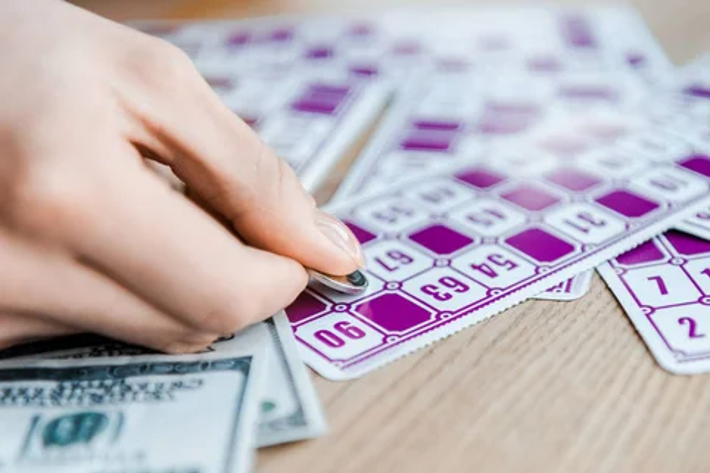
What's the camera depth reading for the lottery ticket at pixel (x=504, y=236)? Answer in inches. A rough figure will do. Number only. 13
